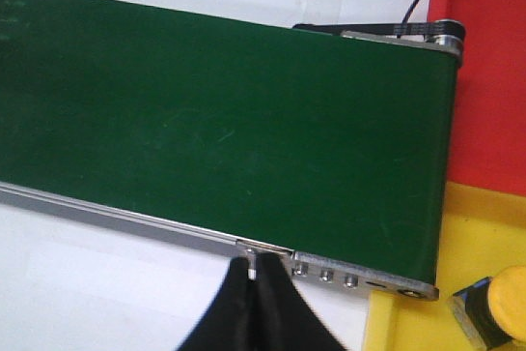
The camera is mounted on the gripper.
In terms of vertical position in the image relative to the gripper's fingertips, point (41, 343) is further down.
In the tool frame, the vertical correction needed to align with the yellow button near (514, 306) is 81 millimetres down.
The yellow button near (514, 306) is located 185 millimetres from the end effector's fingertips.
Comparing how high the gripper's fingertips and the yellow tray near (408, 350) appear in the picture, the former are higher.
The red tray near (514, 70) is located 350 millimetres from the end effector's fingertips.
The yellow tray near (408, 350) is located 231 millimetres from the end effector's fingertips.
